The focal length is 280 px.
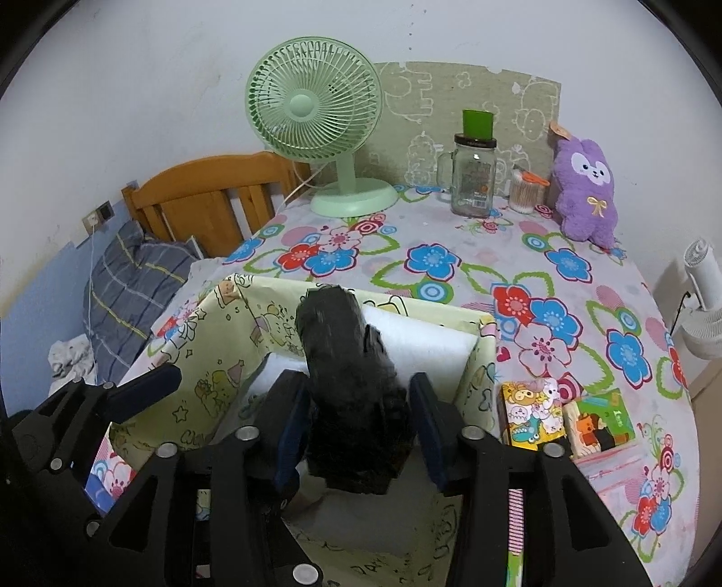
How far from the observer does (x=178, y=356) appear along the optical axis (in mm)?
163

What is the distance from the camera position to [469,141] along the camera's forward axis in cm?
35.4

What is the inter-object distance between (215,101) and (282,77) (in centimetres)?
44.4

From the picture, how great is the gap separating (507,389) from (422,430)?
141 mm

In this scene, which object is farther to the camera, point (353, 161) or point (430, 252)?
point (353, 161)

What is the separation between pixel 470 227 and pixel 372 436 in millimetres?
403

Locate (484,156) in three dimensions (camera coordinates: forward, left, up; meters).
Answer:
(0.364, -0.202, 0.244)

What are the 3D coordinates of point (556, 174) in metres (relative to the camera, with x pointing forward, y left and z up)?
(0.377, -0.370, 0.252)

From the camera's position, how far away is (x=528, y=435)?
0.520 ft

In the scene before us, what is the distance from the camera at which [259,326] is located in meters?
0.233

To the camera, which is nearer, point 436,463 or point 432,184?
point 436,463

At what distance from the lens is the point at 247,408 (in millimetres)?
215

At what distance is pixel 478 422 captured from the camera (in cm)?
10.8

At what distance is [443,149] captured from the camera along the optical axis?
0.496 metres

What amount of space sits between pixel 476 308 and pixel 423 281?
73 millimetres

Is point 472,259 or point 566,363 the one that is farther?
point 472,259

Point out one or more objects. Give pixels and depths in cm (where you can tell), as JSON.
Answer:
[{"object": "purple plush rabbit", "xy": [587, 194]}, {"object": "yellow cartoon-print fabric box", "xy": [217, 343], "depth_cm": 19.7}, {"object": "dark fuzzy roll", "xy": [348, 361], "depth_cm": 11.6}]

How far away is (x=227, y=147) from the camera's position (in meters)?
0.622
